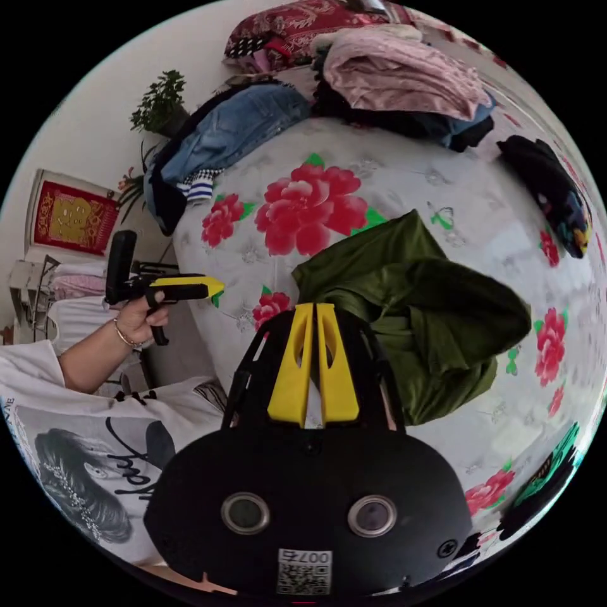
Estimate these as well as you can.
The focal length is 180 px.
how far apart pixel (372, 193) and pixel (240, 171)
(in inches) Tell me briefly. Looks like 15.3 inches.
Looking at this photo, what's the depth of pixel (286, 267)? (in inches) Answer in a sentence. The camera is 13.0 inches from pixel (286, 267).
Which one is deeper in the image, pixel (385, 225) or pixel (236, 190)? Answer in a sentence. I'd go with pixel (236, 190).
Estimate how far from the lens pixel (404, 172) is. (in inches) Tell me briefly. 10.2 inches from the camera.
